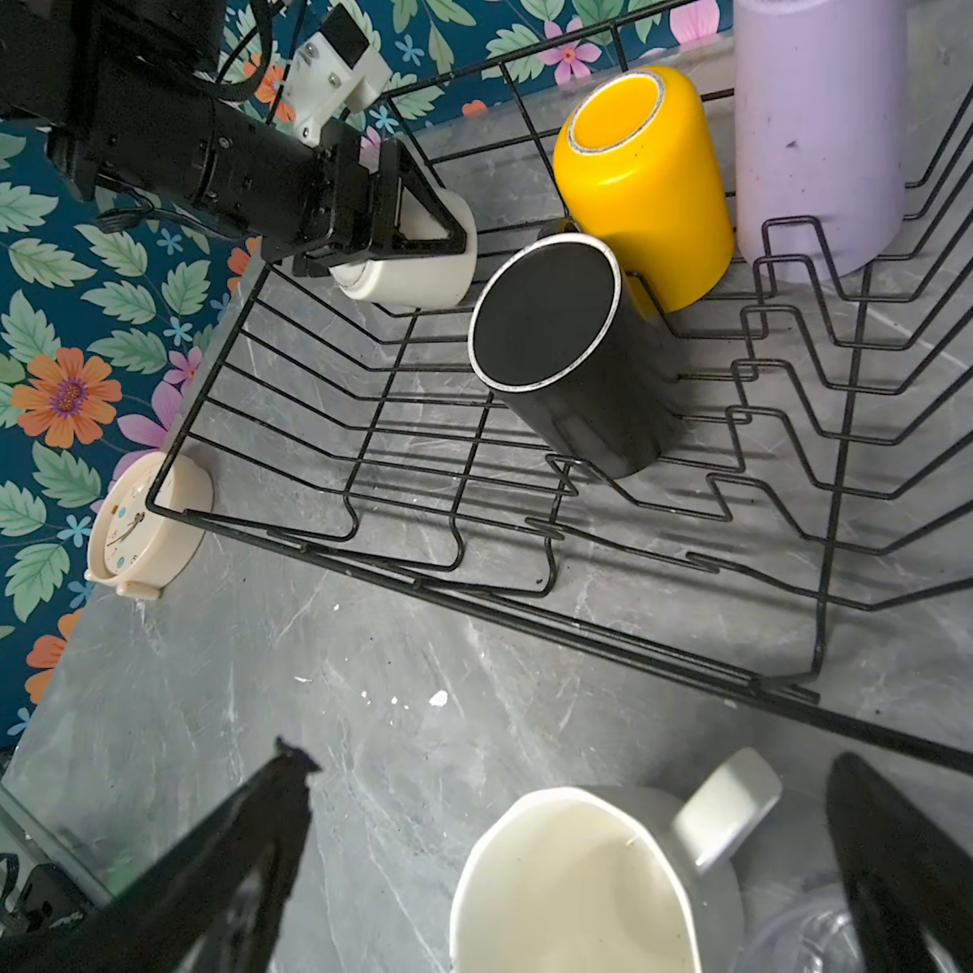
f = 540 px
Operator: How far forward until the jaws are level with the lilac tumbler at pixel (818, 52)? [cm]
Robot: 19.5 cm.
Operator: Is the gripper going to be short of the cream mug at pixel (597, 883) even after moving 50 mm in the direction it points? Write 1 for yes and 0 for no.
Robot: 1
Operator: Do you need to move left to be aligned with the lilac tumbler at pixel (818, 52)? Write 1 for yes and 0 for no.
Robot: 0
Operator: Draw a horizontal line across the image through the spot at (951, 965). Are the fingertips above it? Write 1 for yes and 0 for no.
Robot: 1.
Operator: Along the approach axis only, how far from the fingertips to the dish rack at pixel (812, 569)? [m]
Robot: 0.159 m.
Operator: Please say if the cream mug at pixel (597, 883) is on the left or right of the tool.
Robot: Right.
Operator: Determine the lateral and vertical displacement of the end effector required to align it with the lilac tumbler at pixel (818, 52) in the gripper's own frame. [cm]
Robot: Right 10.3 cm, up 12.8 cm.
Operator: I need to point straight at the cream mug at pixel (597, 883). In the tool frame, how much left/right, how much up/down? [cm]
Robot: Right 1.9 cm, down 19.7 cm.
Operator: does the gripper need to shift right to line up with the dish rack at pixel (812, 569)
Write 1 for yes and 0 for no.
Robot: 1
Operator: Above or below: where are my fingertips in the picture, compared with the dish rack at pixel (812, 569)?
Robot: Below.
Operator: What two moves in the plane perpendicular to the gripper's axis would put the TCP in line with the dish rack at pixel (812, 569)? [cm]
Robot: Right 12.8 cm, down 7.7 cm.
